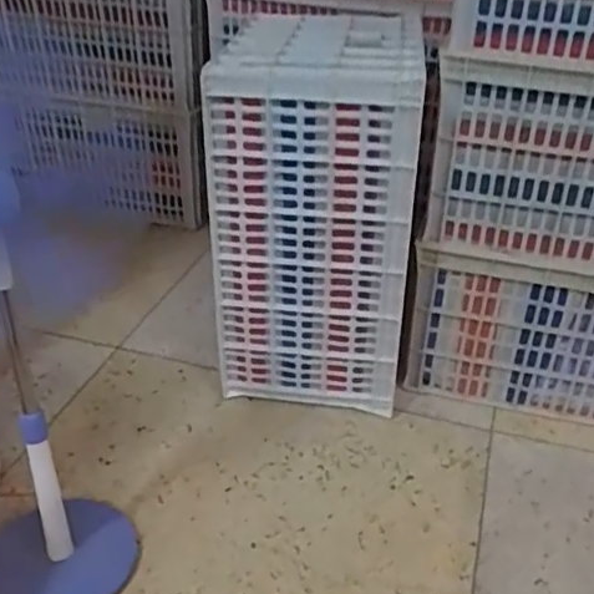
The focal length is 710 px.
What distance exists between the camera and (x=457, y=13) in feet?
4.29

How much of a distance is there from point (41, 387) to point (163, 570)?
671 millimetres

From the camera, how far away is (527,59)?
4.282 ft

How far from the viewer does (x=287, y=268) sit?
150.7 cm

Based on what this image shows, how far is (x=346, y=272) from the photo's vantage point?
1.49m

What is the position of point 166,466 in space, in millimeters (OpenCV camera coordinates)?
(-285, 369, 1540)

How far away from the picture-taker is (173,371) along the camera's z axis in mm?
1792

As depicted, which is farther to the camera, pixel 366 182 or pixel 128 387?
pixel 128 387

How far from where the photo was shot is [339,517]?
4.770 feet

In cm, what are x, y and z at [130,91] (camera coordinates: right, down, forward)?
(-50.8, -62.5, 217.5)

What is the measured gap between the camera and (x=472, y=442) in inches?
63.38

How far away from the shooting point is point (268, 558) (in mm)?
1352

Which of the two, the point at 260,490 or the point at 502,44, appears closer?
the point at 502,44

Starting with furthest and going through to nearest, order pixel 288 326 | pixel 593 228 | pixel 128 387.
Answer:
pixel 128 387 > pixel 288 326 > pixel 593 228

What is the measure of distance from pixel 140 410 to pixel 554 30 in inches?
46.99

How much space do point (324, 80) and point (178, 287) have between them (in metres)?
0.92

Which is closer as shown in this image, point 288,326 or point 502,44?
point 502,44

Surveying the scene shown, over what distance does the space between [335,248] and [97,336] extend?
0.89 m

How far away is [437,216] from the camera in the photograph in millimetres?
1509

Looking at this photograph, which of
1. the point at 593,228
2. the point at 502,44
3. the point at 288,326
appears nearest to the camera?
the point at 502,44

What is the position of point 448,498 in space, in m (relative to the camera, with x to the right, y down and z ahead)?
(0.321, 0.426, 1.473)

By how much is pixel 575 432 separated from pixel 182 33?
1493 mm

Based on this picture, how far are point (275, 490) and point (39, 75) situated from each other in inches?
58.42
